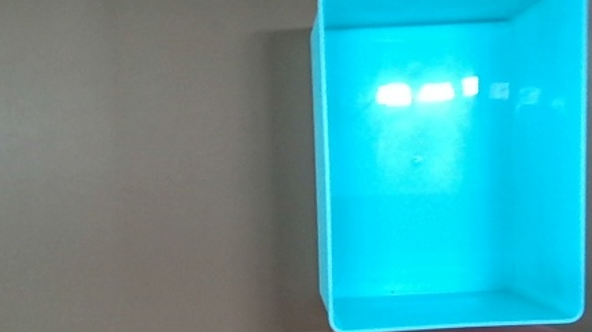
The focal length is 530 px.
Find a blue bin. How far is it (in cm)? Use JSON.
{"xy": [451, 79], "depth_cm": 57.3}
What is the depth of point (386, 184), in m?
0.581
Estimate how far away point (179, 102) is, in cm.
57.6
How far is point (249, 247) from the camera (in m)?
0.586
